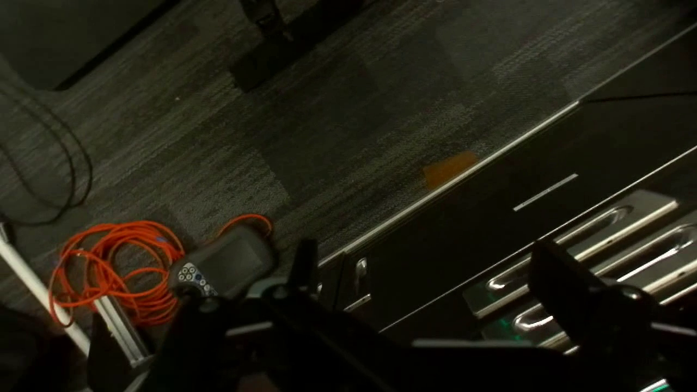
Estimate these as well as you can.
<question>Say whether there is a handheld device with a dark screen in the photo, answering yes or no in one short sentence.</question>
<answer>Yes, there is a handheld device with a dark screen.</answer>
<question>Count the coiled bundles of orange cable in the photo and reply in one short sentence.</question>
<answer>There is one coiled bundle of orange cable.</answer>
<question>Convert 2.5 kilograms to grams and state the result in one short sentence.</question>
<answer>2.5 kilograms is 2,500 grams.</answer>
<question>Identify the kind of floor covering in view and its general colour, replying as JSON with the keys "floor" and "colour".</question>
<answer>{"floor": "carpet", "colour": "dark grey"}</answer>
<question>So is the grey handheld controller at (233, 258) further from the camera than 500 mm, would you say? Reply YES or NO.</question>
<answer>YES</answer>
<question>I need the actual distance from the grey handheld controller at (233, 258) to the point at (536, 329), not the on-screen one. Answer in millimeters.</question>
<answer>885</answer>
